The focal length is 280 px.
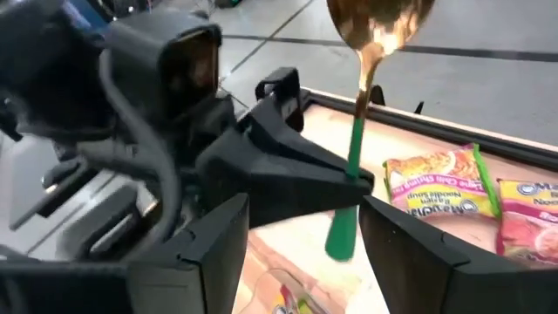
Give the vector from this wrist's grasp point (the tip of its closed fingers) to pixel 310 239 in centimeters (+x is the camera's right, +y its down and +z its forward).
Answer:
(4.3, 11.8, 36.9)

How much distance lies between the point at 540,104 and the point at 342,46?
5.005 ft

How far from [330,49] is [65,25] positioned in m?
2.665

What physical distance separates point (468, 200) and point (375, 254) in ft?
1.217

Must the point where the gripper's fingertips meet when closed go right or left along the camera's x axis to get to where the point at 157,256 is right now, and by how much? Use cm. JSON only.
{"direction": "left", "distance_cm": 3.6}

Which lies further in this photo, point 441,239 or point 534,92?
point 534,92

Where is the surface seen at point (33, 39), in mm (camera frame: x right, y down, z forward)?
(-123, -59, 141)

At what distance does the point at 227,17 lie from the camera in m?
4.444

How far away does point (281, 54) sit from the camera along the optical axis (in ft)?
9.540

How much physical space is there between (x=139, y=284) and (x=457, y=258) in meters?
0.061

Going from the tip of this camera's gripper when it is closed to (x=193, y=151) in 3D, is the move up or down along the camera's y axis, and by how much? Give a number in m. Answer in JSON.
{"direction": "up", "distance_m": 0.022}

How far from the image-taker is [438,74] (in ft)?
5.993

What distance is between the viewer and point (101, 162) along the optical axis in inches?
7.77

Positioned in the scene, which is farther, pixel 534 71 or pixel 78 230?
pixel 534 71

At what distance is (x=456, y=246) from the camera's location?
0.066 meters

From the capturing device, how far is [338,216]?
147 millimetres

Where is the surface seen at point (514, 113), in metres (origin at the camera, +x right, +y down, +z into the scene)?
(1.199, -0.226, 1.430)

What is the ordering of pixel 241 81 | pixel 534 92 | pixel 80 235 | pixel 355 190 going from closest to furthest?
pixel 80 235
pixel 355 190
pixel 534 92
pixel 241 81

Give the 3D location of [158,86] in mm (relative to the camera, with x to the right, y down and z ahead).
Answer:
(-59, -35, 138)

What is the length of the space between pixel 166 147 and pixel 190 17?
0.231 feet

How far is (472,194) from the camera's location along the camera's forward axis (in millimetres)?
386

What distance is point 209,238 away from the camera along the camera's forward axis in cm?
6.9

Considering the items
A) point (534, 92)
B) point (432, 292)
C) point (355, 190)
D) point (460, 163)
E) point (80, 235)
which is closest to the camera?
point (432, 292)

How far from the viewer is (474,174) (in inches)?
15.69

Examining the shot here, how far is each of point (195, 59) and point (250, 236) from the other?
43.3 cm

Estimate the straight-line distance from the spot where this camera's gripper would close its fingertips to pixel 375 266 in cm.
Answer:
3.2

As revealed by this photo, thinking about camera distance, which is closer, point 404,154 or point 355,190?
point 355,190
